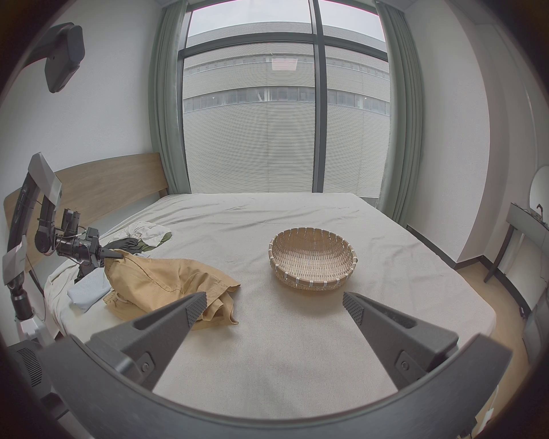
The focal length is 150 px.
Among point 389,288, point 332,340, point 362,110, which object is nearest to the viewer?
point 332,340

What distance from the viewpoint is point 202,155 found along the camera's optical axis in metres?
1.39

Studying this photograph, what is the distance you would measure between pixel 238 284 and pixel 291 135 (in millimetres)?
1385

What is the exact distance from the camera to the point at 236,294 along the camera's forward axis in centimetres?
37.9

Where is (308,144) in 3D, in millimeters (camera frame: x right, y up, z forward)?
(340, 739, 1346)

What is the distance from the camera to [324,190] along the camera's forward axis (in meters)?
1.41

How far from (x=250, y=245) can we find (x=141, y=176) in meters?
1.29

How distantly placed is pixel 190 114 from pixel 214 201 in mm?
1035

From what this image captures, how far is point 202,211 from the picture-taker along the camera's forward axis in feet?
3.12

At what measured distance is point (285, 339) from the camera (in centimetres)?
26.2

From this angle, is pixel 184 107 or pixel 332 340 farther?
pixel 184 107

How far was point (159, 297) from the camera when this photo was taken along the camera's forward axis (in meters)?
0.29

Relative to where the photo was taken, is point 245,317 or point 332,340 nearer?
point 332,340

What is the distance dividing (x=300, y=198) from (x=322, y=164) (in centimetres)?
43.2

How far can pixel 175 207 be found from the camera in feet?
3.44

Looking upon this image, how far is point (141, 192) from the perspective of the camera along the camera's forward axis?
104.1cm

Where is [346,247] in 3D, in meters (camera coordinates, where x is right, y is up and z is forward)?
(0.240, -0.092, 0.461)

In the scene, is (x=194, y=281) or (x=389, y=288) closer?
(x=194, y=281)

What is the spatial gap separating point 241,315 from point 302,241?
344 millimetres

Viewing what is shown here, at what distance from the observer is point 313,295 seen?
36.5 centimetres

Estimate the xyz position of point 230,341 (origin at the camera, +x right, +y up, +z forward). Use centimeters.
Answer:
(-9.6, -26.3, 25.7)

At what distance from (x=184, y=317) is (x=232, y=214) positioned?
85.8cm

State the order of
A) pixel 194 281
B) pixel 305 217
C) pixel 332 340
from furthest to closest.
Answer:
pixel 305 217 → pixel 194 281 → pixel 332 340
